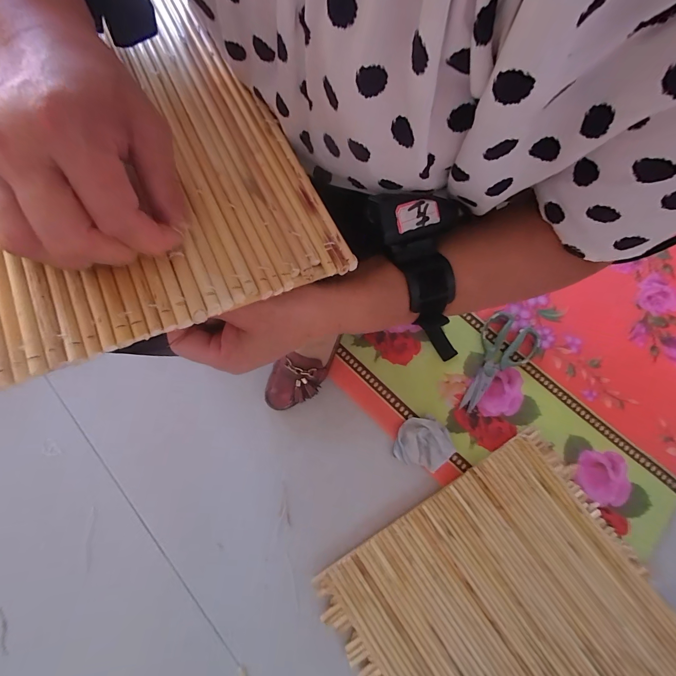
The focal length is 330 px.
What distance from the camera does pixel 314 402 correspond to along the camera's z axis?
61.1 centimetres

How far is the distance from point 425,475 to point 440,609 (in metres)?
0.20

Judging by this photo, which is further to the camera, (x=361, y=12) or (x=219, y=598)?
(x=219, y=598)

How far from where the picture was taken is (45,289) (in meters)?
0.17

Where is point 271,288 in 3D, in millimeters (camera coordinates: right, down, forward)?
(-40, -30, 199)

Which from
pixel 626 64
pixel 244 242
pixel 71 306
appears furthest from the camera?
pixel 244 242

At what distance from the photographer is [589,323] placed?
0.68 metres

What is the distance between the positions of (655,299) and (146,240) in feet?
2.83

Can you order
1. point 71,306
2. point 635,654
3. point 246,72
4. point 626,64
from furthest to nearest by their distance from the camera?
point 635,654, point 246,72, point 71,306, point 626,64

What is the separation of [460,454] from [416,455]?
3.10 inches

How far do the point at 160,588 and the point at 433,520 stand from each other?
463mm

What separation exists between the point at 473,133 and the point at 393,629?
25.64 inches

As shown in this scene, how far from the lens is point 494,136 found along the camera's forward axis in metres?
0.17

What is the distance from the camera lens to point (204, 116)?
0.802 feet

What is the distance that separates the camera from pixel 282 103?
229 mm

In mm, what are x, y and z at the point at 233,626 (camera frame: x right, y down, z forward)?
(-166, 457, 526)

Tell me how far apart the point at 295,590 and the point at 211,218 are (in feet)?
1.89

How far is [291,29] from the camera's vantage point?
6.74 inches

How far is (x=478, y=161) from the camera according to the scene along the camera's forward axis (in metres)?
0.18

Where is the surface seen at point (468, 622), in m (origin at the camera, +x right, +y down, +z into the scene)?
(0.206, 0.449, 0.524)

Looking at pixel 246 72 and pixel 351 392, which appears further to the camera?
pixel 351 392

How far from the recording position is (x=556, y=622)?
0.53 metres

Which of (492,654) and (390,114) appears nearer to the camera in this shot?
(390,114)
